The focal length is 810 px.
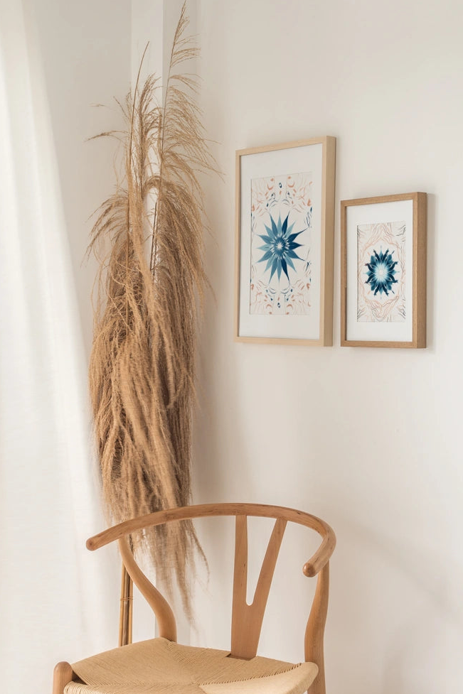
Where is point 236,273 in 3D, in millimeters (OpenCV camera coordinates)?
(14, -201, 2228)

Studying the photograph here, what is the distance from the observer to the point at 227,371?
229 centimetres

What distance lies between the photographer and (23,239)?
2.00 metres

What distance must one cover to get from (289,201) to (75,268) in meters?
0.60

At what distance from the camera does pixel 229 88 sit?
89.4 inches

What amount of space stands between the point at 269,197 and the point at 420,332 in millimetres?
585

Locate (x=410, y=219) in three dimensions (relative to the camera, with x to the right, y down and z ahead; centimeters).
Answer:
(40, -29, 184)

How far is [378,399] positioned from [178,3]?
1.27 meters

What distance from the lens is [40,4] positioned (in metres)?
2.10

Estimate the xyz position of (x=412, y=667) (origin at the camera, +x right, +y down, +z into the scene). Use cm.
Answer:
(41, 74, 187)

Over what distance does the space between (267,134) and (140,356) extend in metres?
0.69

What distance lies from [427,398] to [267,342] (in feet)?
1.58

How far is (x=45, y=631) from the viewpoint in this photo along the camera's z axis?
2.02m

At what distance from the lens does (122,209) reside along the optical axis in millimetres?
2192

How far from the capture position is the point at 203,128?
7.63ft

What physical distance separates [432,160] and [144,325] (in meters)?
0.81

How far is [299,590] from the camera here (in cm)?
211

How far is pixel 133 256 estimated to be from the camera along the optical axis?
214cm
